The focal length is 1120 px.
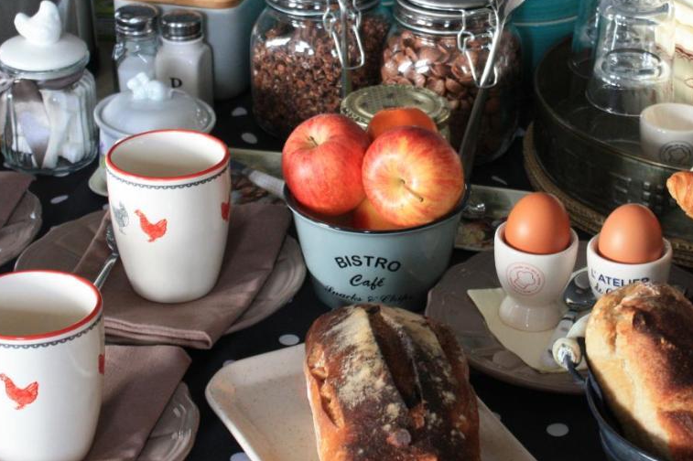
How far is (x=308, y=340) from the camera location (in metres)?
0.79

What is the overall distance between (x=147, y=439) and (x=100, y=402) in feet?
0.15

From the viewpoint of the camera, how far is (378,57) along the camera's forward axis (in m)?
1.19

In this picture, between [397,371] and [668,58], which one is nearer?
[397,371]

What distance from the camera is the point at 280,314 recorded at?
94 centimetres

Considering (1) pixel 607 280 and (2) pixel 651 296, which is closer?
(2) pixel 651 296

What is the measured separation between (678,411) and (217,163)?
409 millimetres

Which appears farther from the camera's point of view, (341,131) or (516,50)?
(516,50)

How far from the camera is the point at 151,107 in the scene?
1081 mm

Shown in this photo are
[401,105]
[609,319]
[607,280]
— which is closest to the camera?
[609,319]

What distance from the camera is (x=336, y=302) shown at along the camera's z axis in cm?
92

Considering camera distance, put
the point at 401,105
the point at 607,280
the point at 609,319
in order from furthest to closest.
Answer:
1. the point at 401,105
2. the point at 607,280
3. the point at 609,319

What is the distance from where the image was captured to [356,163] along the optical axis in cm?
87

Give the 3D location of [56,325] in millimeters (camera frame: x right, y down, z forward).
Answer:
(-178, 58, 710)

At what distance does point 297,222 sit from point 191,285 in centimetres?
10

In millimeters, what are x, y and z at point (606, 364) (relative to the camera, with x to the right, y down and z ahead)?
(153, 79, 652)

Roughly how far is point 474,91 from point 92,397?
547mm

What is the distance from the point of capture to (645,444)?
633 millimetres

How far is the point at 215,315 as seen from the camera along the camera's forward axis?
2.90ft

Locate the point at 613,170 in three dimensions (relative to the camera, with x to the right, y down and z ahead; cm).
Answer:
(24, -5, 99)

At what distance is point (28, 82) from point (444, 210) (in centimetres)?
45

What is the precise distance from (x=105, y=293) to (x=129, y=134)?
20cm

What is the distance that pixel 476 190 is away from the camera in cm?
108
